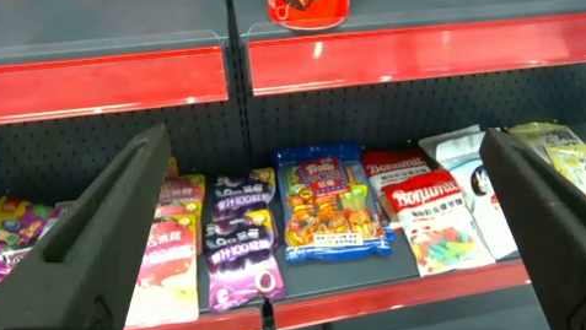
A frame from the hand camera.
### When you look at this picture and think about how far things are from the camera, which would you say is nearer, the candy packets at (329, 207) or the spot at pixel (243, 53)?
The spot at pixel (243, 53)

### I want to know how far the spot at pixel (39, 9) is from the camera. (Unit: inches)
Approx. 13.6 in

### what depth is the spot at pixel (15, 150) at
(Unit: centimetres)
Approx. 68.4 cm

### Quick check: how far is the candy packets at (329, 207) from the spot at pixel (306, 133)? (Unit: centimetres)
Approx. 16.9 cm

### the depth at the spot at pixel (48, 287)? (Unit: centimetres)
Approx. 7.7 cm

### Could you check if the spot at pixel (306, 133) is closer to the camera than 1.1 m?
Yes

